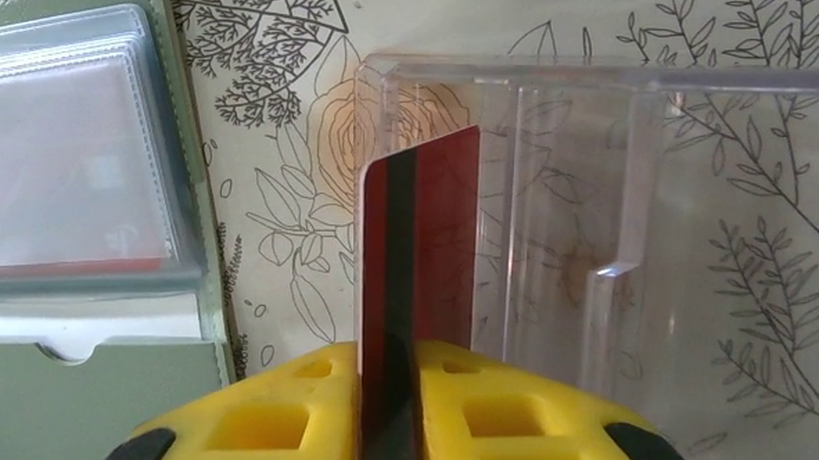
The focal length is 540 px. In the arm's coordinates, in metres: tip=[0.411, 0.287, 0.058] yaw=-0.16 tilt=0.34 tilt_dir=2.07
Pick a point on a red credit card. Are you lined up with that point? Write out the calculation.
Red credit card: at (420, 243)
Spot straight below the gripper: (386, 365)
Gap right in the image ~ 0.005 m
Gap up in the image ~ 0.021 m
Image right, in the arm's axes = (cos(yaw), sin(yaw)) = (cos(-0.16), sin(-0.16)) = (0.987, -0.159)
Image up, in the arm's axes = (-sin(yaw), cos(yaw)) = (0.159, 0.987)
Move = gap right * image right + gap up * image up = 0.005 * (0.987, -0.159) + 0.021 * (0.159, 0.987) = (0.008, 0.020) m
New position = tip + move = (0.411, 0.287) + (0.008, 0.020) = (0.419, 0.307) m
Length of the move = sqrt(0.008**2 + 0.020**2) = 0.022 m
Lined up (within 0.02 m)? 0.022 >= 0.02, so no
